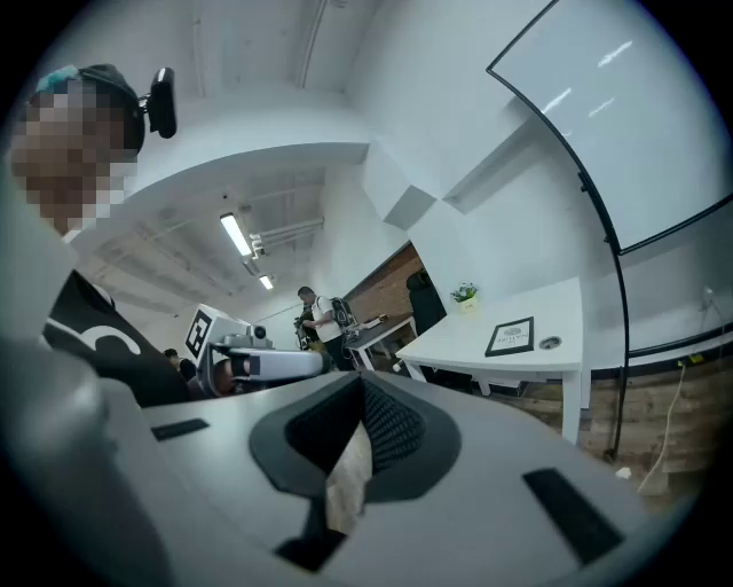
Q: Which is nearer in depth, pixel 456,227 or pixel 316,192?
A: pixel 456,227
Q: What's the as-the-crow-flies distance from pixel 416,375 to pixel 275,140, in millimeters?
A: 1656
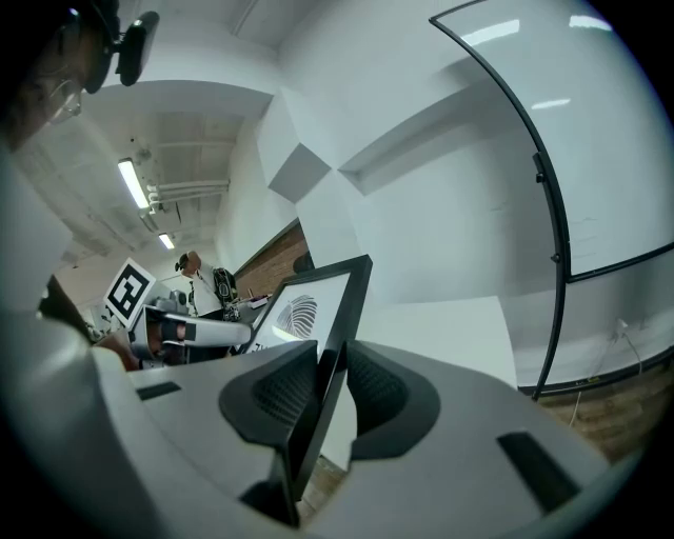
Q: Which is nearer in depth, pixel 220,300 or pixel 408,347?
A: pixel 408,347
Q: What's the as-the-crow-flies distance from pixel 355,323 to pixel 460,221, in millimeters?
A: 727
